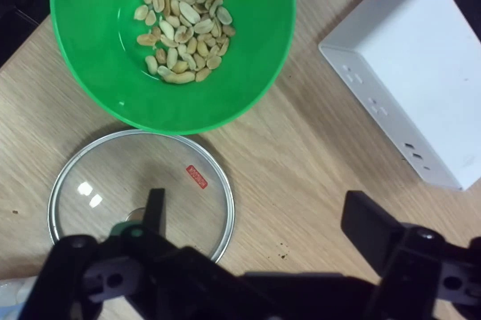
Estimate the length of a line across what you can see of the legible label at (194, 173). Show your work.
True span: about 2.7 cm
Edges: (187, 166), (205, 186)
Span in the image = sqrt((205 - 187)^2 + (186 - 166)^2) = 27 px
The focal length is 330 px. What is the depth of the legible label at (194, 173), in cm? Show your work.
Distance from the camera = focal length * true span / span in the image = 330 * 2.7 / 27 = 33.0 cm
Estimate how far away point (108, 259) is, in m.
0.110
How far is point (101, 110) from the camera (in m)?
0.289
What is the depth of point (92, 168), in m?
0.300
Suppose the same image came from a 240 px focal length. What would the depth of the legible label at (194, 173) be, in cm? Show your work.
Distance from the camera = focal length * true span / span in the image = 240 * 2.7 / 27 = 24.0 cm
